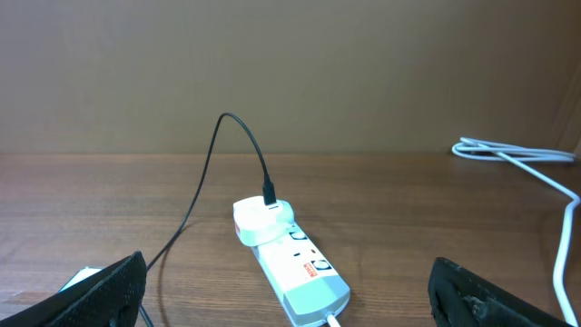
Q: depth of the spot at pixel (406, 241)
No need to be exact.
A: 38 centimeters.
Q: Find the distance between the spot at pixel (112, 158) and the camera. No need to be exact.
A: 65 centimeters.
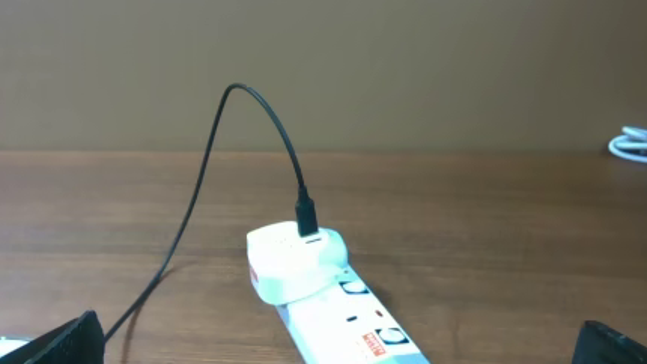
Q: depth of the spot at pixel (115, 44)
No need to be exact.
A: 61 centimeters.
Q: Find the distance between the spot at pixel (5, 245) and the camera. No need to be exact.
A: 47 centimeters.
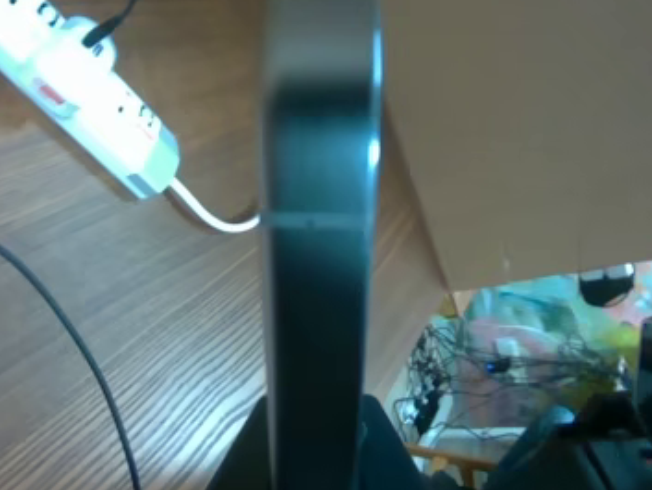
Q: depth of the spot at pixel (47, 272)
No need to be exact.
A: 43 centimeters.
Q: Find the distance between the spot at pixel (481, 463) and the camera. No need to be exact.
A: 221 centimeters.
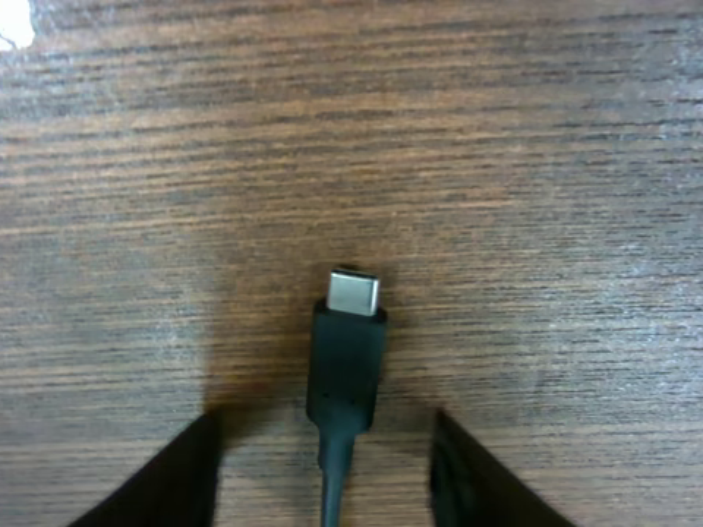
Q: depth of the spot at pixel (678, 473)
No need to be exact.
A: 10 centimeters.
Q: Find the distance between the spot at pixel (497, 305) and the camera. No need to be exact.
A: 8 centimeters.
